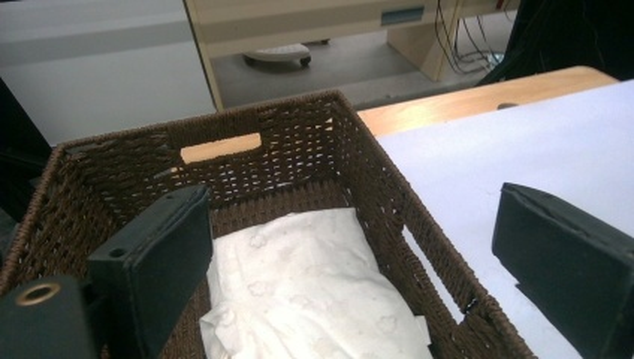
Q: how far is it the spot at x=91, y=175 to the spot at x=263, y=23
Use metres. Roughly is fine.
A: 1.2
Q: Nearer to camera: the spot at x=205, y=255, or the spot at x=401, y=26?
A: spot at x=205, y=255
Q: hey which is further back, the spot at x=259, y=60 or the spot at x=263, y=23
A: spot at x=259, y=60
Q: distance from camera to the spot at x=91, y=175 in metres? Roughly is fine.
A: 0.3
Q: Determine the distance from the spot at x=401, y=26 to the spot at x=474, y=71. Use metres. Roughly is fine.
A: 0.6
Q: Need depth of the spot at x=594, y=97 from the camera. Use metres. Roughly is fine.
A: 0.5
Q: what is distance of the spot at x=474, y=71 to the camera
Use metres. Roughly is fine.
A: 1.8
